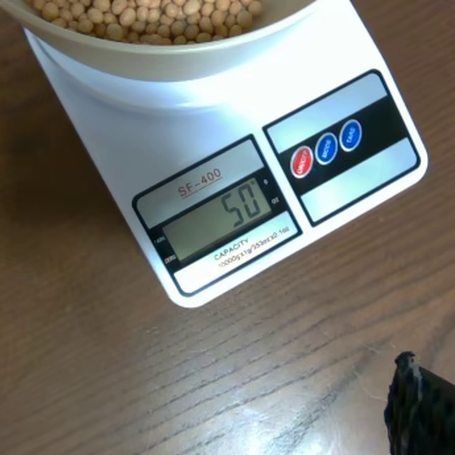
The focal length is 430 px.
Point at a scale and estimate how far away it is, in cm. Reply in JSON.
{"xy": [248, 156], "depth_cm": 21.3}
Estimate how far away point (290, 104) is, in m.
0.214
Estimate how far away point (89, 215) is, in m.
0.215
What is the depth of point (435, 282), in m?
0.227
